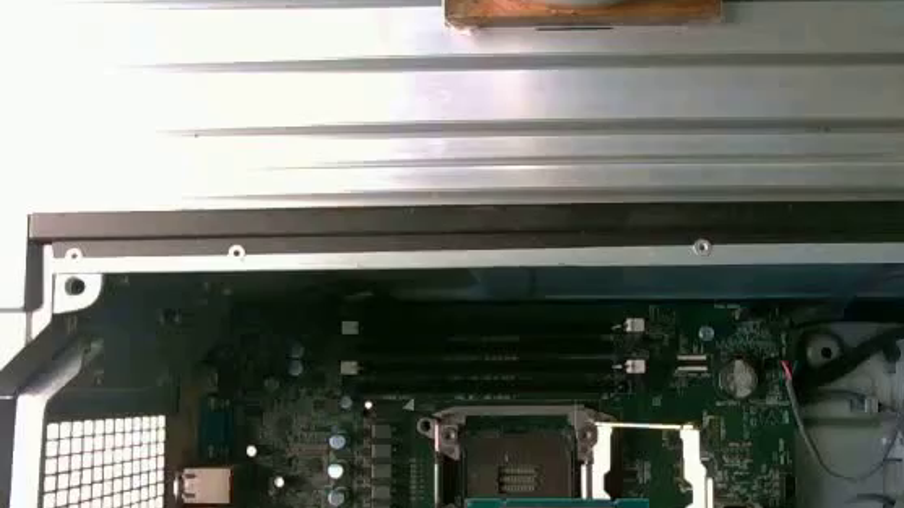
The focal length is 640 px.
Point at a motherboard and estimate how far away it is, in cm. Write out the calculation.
Location: (362, 416)
Endpoints: (234, 476), (792, 472)
Size in the image = sqrt((792 - 234)^2 + (476 - 472)^2) = 558 px
True size: about 28.2 cm
Distance = focal length * true size / size in the image = 640 * 28.2 / 558 = 32.3 cm
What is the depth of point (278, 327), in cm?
33.9
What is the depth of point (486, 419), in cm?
33.2
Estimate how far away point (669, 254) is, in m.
0.187
